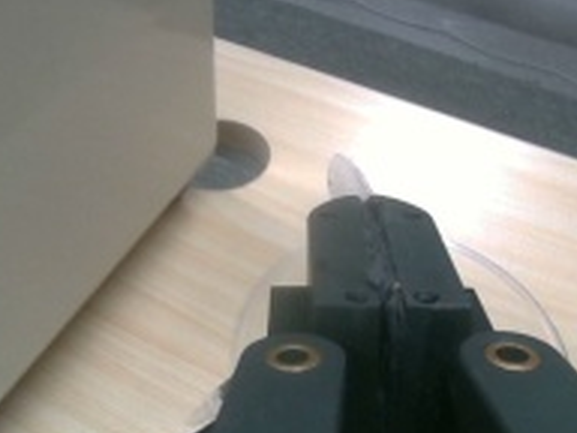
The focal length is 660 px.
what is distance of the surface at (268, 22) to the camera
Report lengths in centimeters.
160 centimeters from the camera.

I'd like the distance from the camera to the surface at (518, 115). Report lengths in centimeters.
About 141 centimeters from the camera.

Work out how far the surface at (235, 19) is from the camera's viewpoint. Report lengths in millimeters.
1606 millimeters.

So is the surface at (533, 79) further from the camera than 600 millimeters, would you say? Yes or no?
Yes.

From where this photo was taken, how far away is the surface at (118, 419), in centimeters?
Roughly 22 centimeters.

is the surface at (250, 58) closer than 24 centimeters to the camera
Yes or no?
No.

